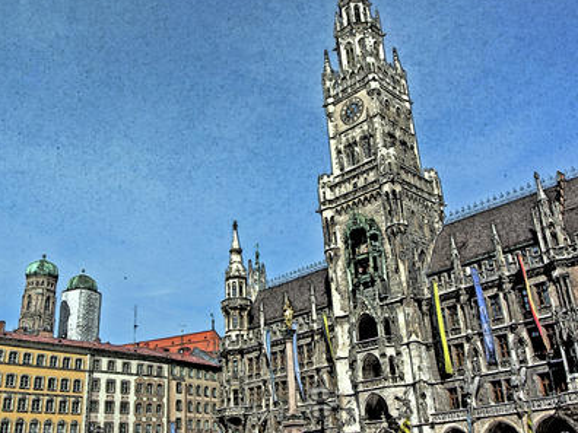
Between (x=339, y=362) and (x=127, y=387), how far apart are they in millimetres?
27620

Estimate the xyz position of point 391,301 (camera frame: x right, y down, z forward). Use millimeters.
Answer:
(8237, 6764, 45893)

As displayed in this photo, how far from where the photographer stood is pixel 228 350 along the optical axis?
201 ft

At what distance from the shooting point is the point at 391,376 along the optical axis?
43694mm

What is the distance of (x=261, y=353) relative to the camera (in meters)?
58.8

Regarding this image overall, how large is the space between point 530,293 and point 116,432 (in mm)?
44241

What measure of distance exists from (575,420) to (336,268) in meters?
22.8

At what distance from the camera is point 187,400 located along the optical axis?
6843 centimetres

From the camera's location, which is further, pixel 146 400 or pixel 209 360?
pixel 209 360

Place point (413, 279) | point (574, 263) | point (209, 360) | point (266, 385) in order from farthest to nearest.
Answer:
point (209, 360), point (266, 385), point (413, 279), point (574, 263)

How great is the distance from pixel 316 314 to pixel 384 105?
21044 millimetres

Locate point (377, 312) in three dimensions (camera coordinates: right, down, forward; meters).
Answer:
(7.14, 7.78, 46.36)

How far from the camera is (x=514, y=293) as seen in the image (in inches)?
1601

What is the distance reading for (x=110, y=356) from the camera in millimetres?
63307

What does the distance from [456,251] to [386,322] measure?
7.93 metres

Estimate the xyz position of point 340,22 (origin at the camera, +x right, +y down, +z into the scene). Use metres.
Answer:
(5.60, -21.01, 61.59)

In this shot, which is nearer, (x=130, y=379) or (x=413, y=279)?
(x=413, y=279)

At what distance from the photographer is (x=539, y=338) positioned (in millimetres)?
38727

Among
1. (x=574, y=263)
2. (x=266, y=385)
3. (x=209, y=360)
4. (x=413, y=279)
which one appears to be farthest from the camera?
(x=209, y=360)

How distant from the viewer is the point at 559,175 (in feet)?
148

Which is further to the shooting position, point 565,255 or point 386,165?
point 386,165

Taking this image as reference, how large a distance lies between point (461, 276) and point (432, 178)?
1350cm

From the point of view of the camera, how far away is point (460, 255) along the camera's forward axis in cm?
4676
